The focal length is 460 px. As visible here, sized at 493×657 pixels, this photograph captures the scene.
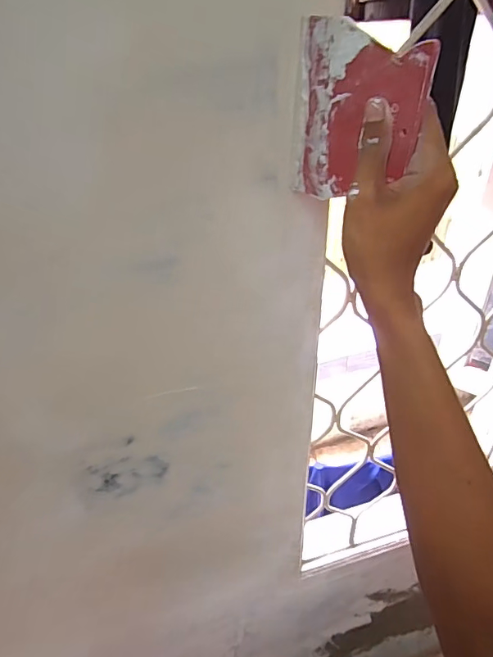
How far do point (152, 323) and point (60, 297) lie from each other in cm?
8.6

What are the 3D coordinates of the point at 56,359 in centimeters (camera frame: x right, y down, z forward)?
(-18.1, 2.9, 44.0)

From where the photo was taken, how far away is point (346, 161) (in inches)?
13.79

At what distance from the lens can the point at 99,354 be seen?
1.475 feet

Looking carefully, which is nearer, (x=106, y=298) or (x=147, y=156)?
(x=147, y=156)

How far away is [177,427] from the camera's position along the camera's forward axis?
0.534 meters

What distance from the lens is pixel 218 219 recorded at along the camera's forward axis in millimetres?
403

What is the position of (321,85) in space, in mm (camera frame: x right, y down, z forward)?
(56, -180, 342)

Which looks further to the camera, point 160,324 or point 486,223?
point 486,223

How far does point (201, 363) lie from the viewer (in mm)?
481

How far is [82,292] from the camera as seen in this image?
1.347 feet

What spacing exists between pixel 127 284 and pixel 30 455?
22.9 centimetres

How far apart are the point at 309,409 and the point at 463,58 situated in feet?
2.341

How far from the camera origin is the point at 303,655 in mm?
1104

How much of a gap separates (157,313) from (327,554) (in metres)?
0.686

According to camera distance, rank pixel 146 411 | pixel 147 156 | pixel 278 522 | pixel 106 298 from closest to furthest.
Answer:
1. pixel 147 156
2. pixel 106 298
3. pixel 146 411
4. pixel 278 522

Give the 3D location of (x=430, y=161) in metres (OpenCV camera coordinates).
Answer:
(0.118, -0.107, 0.296)

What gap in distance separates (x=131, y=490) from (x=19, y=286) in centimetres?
30.2

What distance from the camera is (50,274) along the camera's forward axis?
394 millimetres

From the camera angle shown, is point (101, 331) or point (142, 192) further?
point (101, 331)

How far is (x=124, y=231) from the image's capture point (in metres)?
0.391

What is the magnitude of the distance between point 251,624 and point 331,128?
92.3 centimetres

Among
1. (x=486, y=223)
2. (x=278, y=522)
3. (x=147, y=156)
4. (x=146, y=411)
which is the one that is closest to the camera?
(x=147, y=156)
